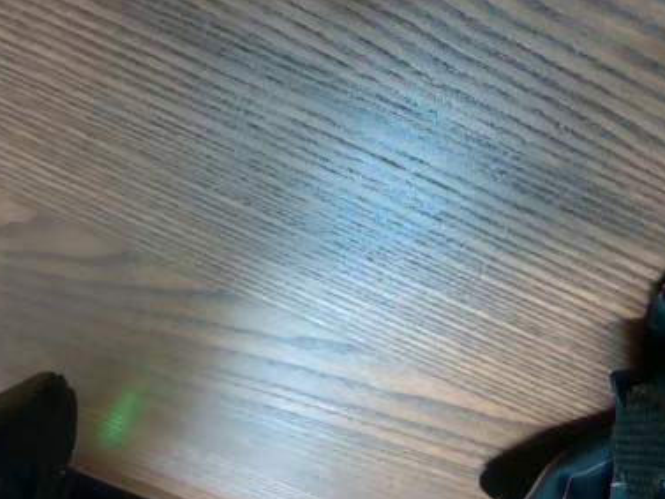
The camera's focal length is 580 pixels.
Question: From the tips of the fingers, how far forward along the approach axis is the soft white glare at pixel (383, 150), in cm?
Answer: 6.2

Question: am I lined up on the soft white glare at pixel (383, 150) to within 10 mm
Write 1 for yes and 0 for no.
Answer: 0

